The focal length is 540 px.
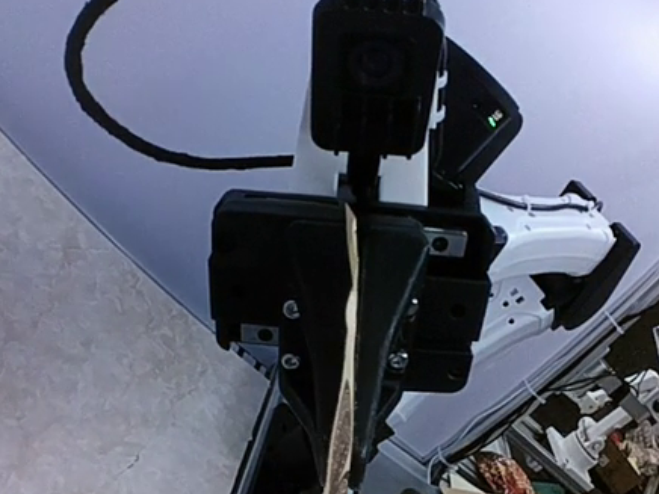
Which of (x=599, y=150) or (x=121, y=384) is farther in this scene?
(x=599, y=150)

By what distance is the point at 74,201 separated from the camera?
69.8 cm

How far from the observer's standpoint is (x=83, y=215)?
2.086 ft

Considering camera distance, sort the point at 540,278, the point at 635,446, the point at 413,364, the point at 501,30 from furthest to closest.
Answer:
the point at 635,446
the point at 501,30
the point at 540,278
the point at 413,364

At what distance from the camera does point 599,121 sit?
0.59 metres

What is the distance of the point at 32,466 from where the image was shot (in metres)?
0.35

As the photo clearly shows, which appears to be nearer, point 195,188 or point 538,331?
point 538,331

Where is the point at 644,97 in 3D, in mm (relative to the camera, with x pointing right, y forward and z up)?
(397, 577, 190)

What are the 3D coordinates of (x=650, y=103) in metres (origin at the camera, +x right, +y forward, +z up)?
(0.407, 0.578, 0.183)

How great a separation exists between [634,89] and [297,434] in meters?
0.58

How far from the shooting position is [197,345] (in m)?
0.62

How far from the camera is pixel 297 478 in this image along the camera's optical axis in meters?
0.52

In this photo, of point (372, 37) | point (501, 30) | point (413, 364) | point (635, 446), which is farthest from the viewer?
point (635, 446)

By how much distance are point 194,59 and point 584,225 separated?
19.29 inches

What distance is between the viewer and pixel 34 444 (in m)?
0.36

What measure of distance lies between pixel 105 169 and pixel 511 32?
1.816 ft

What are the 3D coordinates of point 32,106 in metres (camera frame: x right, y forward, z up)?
(-0.426, 0.667, 0.199)

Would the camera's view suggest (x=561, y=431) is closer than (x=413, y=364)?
No

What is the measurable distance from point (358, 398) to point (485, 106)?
0.610 ft

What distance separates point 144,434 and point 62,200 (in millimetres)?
323

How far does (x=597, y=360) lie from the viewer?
677mm

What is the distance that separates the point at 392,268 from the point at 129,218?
2.033 feet

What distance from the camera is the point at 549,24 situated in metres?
0.57
